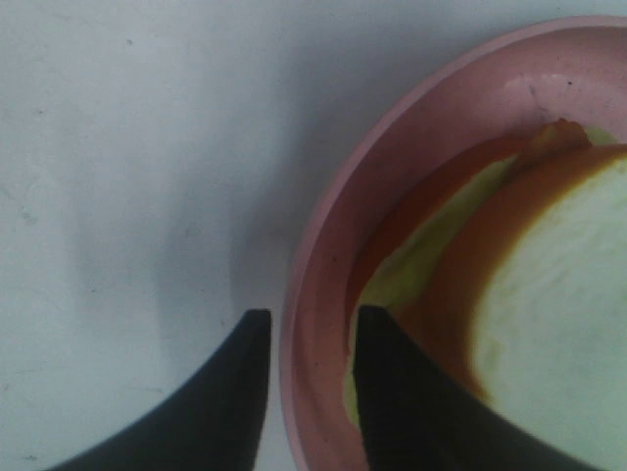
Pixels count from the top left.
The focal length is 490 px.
Operator: Is the sandwich at pixel <549, 295> on the gripper's right or left side? Tell me briefly.
Robot: With the gripper as reference, the sandwich at pixel <549, 295> sits to the right.
Operator: my fingertips and the pink plate at pixel <323, 295>, less than 3 cm apart? (Y/N)
Robot: N
Operator: how far do the fingers have to go forward to get to the sandwich at pixel <549, 295>
Tell me briefly.
Robot: The approach depth from the fingertips to the sandwich at pixel <549, 295> is about 2.1 cm.
